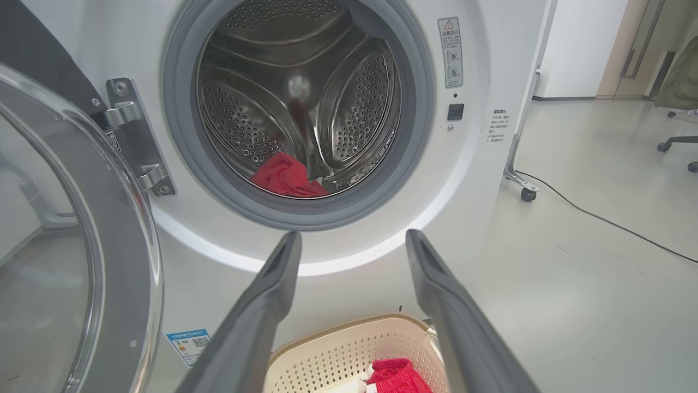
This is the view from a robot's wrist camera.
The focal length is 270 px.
camera range to pixel (635,133) = 170.5 cm
distance camera to pixel (373,216) = 40.0 cm
depth reading for pixel (373,191) = 38.1 cm
pixel (185,119) range from camera = 28.9 cm
distance between pixel (635,133) and pixel (373,191) = 233.8 cm
